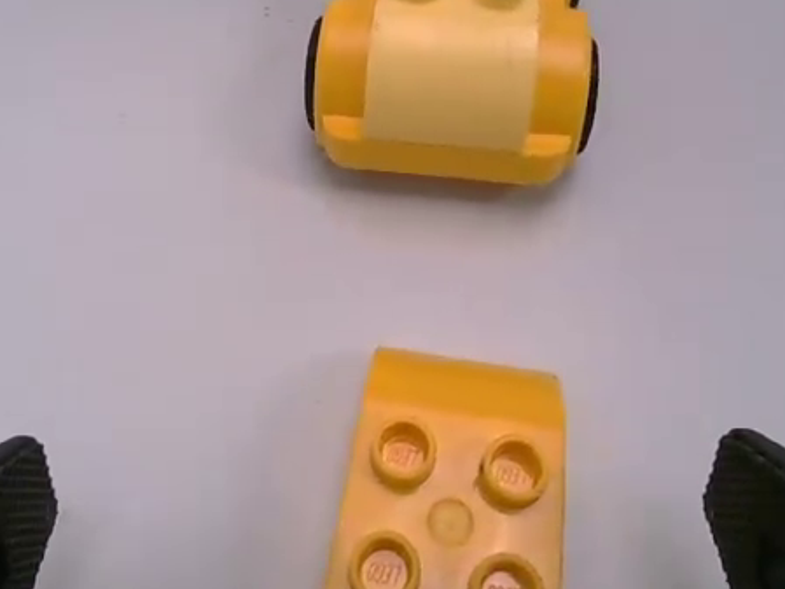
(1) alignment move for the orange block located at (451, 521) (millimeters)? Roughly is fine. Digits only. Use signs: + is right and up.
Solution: +10, -6
